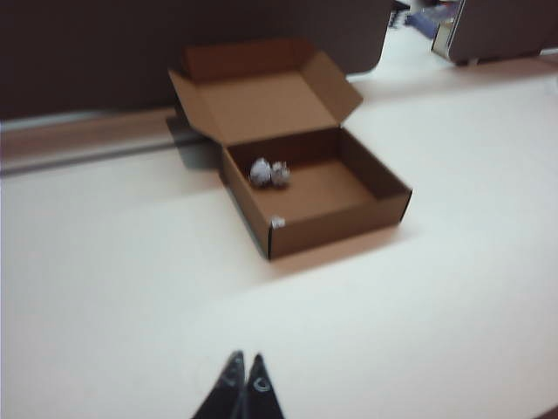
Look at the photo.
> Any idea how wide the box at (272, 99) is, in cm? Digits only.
25
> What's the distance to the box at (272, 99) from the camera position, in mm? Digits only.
670
